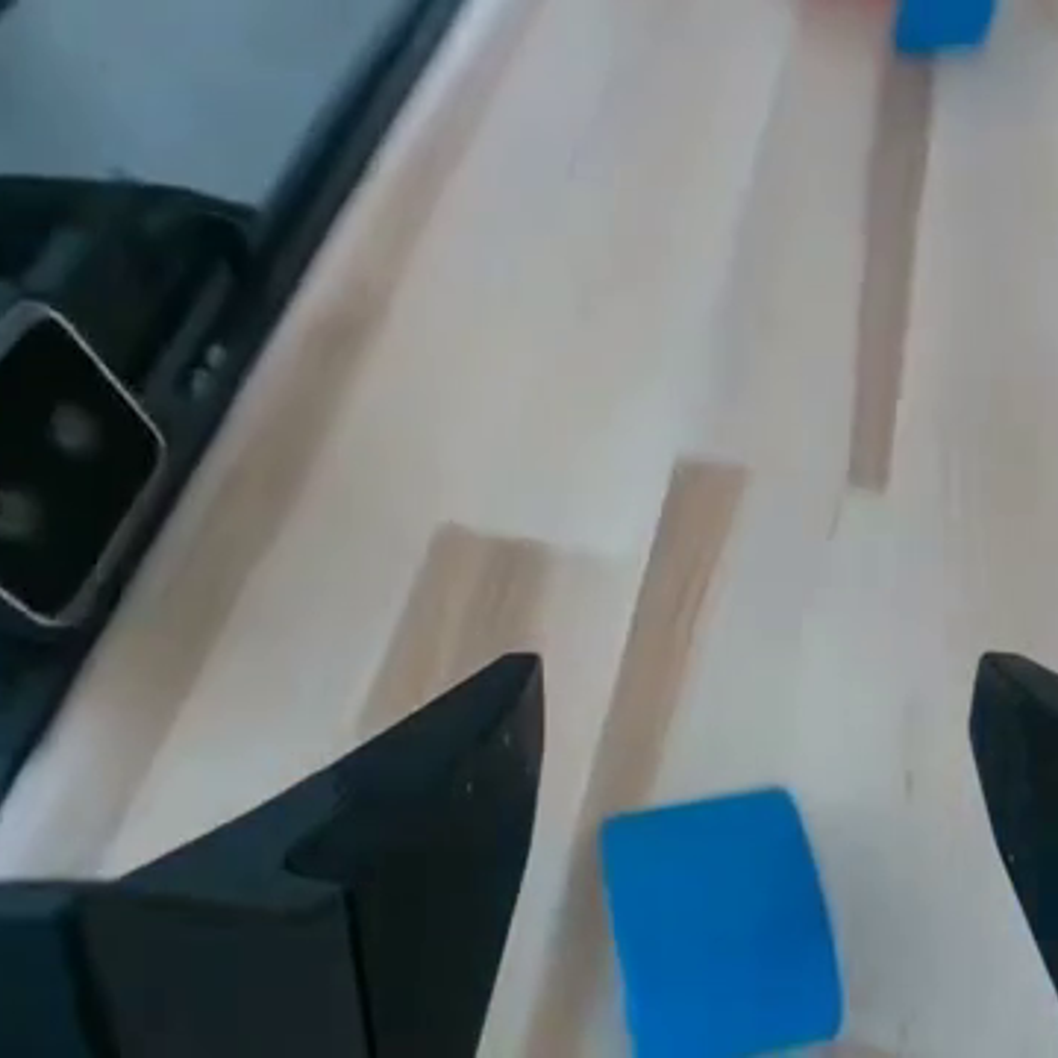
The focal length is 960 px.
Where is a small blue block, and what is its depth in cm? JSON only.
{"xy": [709, 868], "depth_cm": 14.5}
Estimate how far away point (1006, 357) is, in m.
0.209
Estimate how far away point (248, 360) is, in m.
0.214
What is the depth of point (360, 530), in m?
0.190
